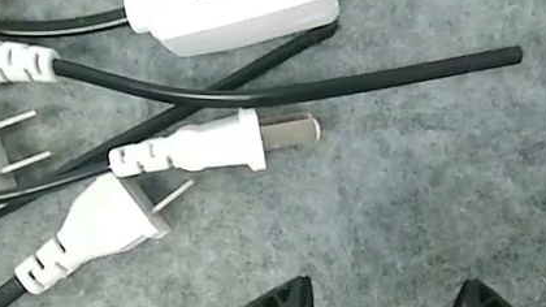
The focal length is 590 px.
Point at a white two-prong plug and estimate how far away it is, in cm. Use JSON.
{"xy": [113, 216], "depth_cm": 15.6}
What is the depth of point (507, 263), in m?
0.161
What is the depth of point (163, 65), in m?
0.170
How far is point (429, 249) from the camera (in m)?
0.163
